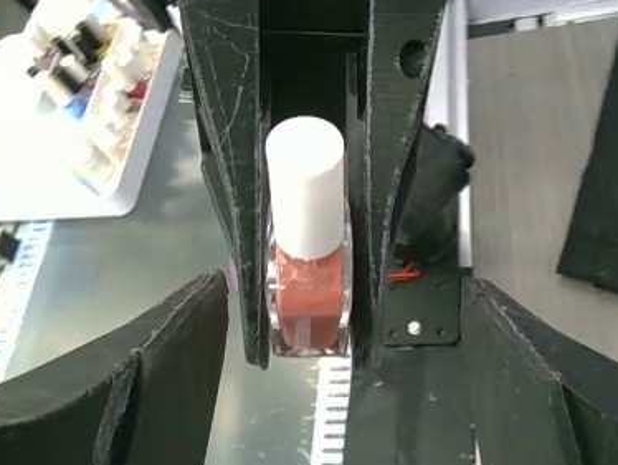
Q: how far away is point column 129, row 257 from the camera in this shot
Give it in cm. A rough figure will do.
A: 68 cm
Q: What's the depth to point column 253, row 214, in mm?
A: 164 mm
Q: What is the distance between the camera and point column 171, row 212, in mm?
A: 688 mm
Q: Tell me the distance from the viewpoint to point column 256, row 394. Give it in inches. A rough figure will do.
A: 22 in
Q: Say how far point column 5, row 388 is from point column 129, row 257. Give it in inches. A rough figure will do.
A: 24 in
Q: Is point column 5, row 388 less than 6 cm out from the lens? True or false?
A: false
